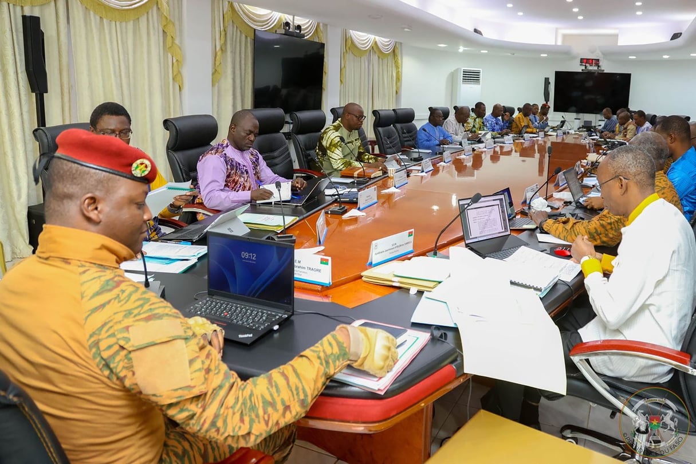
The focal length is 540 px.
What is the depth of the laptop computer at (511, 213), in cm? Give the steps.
Edge pixels: (498, 191), (527, 230)
Actual span parallel to the image plane ≈ 21.7 cm
Span in pixels = sqrt((527 - 498)^2 + (230 - 191)^2) = 49 px
Distance = focal length * actual span / span in pixels = 540 * 21.7 / 49 = 239.1 cm
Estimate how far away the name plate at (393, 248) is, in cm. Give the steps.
Edge pixels: (367, 265), (413, 229)
Actual span parallel to the image plane ≈ 20.3 cm
Span in pixels = sqrt((413 - 367)^2 + (265 - 229)^2) = 58 px
Distance = focal length * actual span / span in pixels = 540 * 20.3 / 58 = 189.0 cm
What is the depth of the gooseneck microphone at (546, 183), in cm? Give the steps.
Edge pixels: (561, 167), (527, 204)
Actual span parallel to the image plane ≈ 31.0 cm
Span in pixels = sqrt((561 - 527)^2 + (204 - 167)^2) = 50 px
Distance = focal length * actual span / span in pixels = 540 * 31.0 / 50 = 334.8 cm
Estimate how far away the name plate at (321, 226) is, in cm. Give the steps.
Edge pixels: (321, 212), (322, 245)
Actual span parallel to the image plane ≈ 12.1 cm
Span in pixels = sqrt((322 - 321)^2 + (245 - 212)^2) = 33 px
Distance = focal length * actual span / span in pixels = 540 * 12.1 / 33 = 198.0 cm
